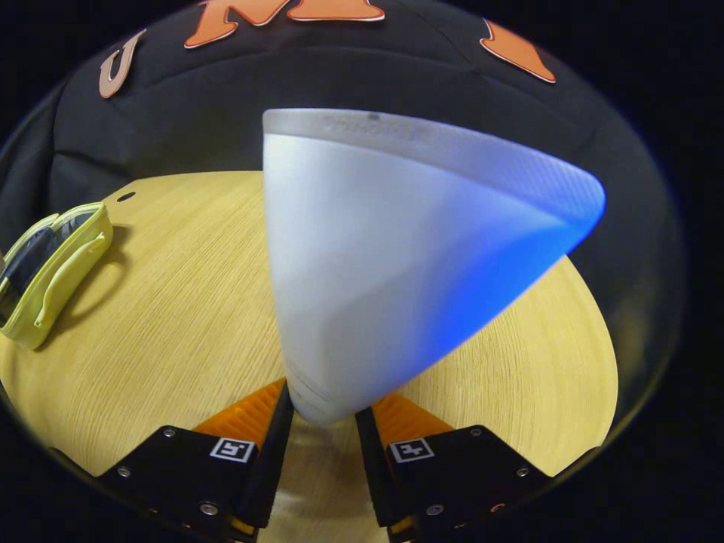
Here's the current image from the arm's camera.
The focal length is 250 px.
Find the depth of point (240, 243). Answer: 10.0 inches
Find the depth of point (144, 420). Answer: 3.4 inches
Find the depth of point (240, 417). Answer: 3.3 inches
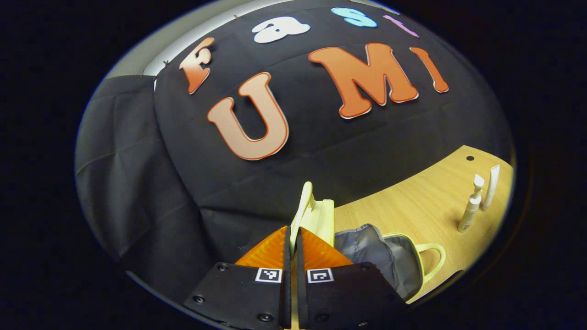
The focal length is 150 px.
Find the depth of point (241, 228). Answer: 25.1 inches
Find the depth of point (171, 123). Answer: 18.6 inches
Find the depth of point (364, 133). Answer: 18.8 inches
